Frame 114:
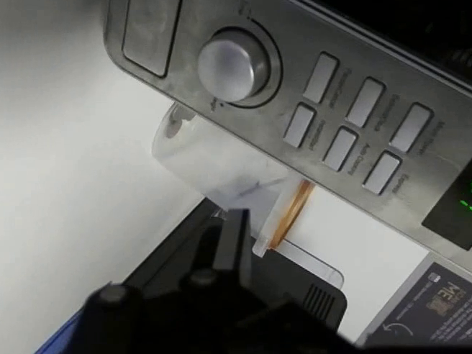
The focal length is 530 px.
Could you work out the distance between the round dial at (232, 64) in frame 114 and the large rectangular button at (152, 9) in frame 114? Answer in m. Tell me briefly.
They're about 0.051 metres apart.
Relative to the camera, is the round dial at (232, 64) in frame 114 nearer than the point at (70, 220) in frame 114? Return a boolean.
True
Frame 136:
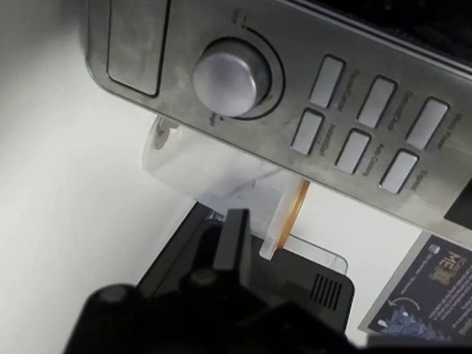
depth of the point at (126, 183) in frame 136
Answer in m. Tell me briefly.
Somewhere near 0.421 metres.
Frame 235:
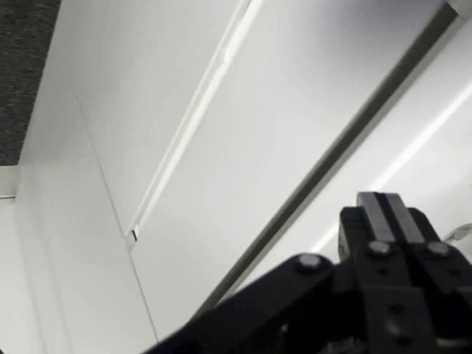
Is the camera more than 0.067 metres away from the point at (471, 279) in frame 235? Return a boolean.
True
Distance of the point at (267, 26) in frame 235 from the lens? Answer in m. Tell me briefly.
0.543 metres.
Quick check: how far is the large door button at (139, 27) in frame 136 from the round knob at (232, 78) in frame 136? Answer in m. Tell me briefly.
That's roughly 0.050 metres.
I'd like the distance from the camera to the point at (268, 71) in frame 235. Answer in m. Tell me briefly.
Its depth is about 0.542 metres.
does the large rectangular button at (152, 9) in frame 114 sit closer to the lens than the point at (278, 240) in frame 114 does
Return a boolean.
True
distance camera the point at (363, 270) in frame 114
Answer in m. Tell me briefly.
The point at (363, 270) in frame 114 sits about 0.858 metres away.
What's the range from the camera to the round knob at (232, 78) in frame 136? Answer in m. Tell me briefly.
It's 0.214 metres away.
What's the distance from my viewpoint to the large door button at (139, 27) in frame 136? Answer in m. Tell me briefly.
Somewhere near 0.233 metres.
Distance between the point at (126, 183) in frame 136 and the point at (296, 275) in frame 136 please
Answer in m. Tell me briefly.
Around 0.304 metres.
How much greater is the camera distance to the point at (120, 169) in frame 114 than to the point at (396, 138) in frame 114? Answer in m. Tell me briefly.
0.202 metres.
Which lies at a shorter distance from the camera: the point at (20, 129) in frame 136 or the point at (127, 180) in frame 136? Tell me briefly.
Looks like the point at (20, 129) in frame 136.
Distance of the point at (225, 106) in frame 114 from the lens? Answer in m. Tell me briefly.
0.256 metres or so.
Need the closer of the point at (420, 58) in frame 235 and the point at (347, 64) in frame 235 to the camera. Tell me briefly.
Going with the point at (420, 58) in frame 235.
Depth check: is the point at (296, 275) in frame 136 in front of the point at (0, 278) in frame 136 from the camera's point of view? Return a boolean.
False
